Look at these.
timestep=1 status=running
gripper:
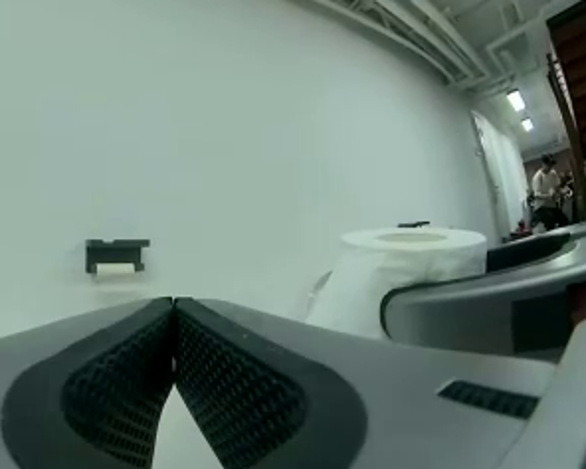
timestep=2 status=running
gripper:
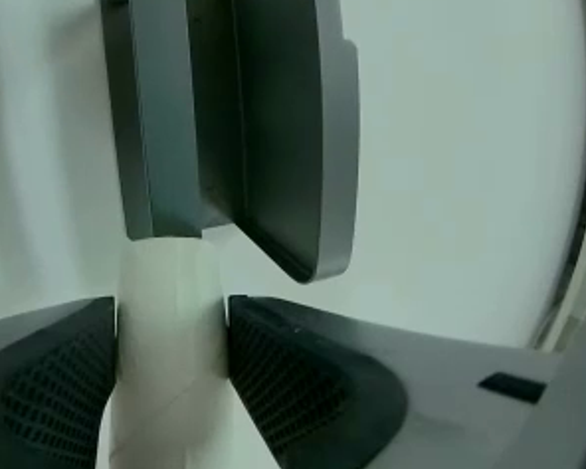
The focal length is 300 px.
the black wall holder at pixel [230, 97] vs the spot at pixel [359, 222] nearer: The black wall holder at pixel [230, 97]
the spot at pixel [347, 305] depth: 0.3 m
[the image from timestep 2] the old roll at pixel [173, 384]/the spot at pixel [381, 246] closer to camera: The old roll at pixel [173, 384]
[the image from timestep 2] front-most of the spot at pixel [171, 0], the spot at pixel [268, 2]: The spot at pixel [171, 0]
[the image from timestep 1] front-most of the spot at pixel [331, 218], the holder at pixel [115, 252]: The holder at pixel [115, 252]
